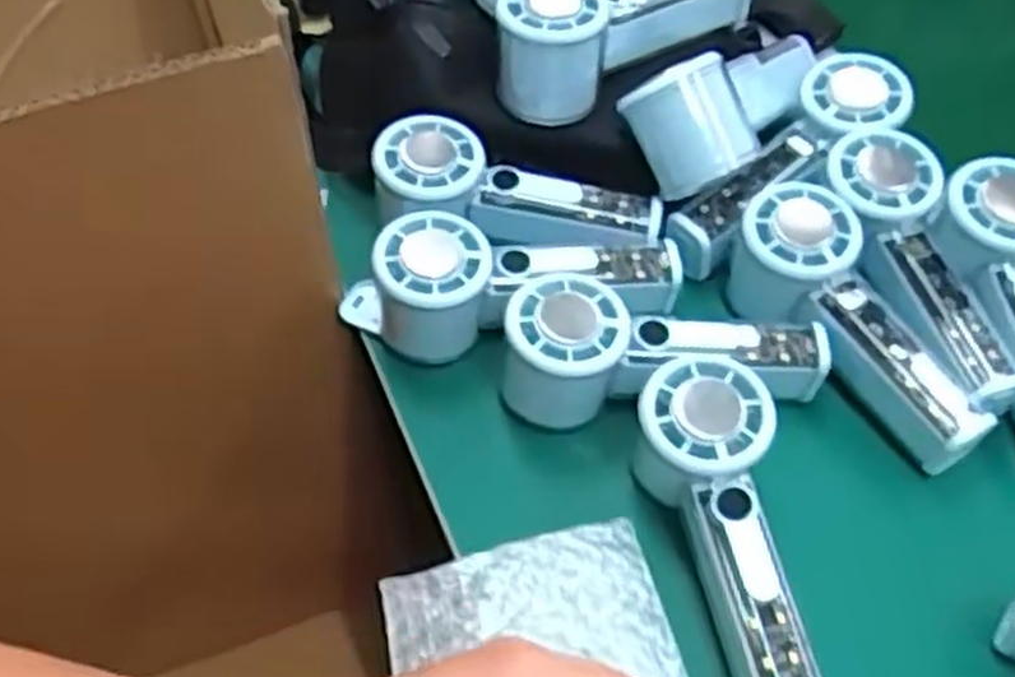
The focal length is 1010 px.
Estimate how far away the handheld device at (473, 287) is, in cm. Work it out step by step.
Endpoints: (371, 271), (671, 311)
Physical size ≈ 15.6 cm
Size in the image = sqrt((671 - 371)^2 + (311 - 271)^2) = 303 px
Depth = focal length * physical size / size in the image = 1010 * 15.6 / 303 = 52.0 cm
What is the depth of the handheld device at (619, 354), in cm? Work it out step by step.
Endpoints: (503, 352), (829, 352)
Physical size ≈ 16.0 cm
Size in the image = 829 - 503 = 326 px
Depth = focal length * physical size / size in the image = 1010 * 16.0 / 326 = 49.6 cm
